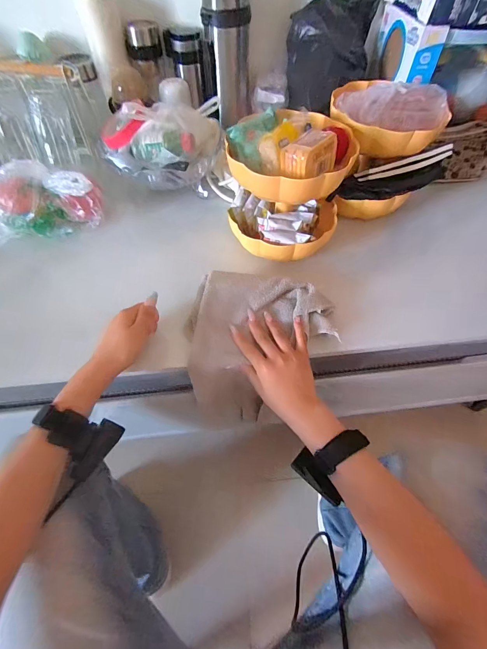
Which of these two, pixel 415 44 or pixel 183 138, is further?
pixel 415 44

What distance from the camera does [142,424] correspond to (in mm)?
617

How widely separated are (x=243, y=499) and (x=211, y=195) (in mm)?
732

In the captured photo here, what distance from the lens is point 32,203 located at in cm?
52.4

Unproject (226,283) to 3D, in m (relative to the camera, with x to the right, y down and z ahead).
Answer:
(-0.024, -0.060, 0.452)

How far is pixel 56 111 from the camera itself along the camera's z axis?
0.54 metres

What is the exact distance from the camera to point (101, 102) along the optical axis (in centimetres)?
68.3

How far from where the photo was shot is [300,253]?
0.49m

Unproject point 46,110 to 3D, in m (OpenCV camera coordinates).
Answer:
(-0.346, -0.375, 0.535)

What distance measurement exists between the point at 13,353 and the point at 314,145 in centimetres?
94.0

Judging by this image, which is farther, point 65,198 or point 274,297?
point 65,198

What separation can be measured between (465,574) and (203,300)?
15.42 inches

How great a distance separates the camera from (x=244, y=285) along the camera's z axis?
455mm

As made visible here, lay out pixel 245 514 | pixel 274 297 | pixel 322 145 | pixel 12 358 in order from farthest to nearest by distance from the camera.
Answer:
pixel 12 358, pixel 245 514, pixel 274 297, pixel 322 145

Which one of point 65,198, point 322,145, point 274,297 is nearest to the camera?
point 322,145

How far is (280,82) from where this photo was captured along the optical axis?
0.66 metres

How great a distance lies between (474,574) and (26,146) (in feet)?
2.92

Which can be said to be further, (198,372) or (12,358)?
(12,358)

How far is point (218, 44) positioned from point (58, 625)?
3.030 feet

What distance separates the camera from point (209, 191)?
2.084ft

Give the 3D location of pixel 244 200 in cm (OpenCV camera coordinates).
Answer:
(0.1, -21.2, 52.2)

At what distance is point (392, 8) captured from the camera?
2.013ft

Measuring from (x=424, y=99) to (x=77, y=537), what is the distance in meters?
0.75
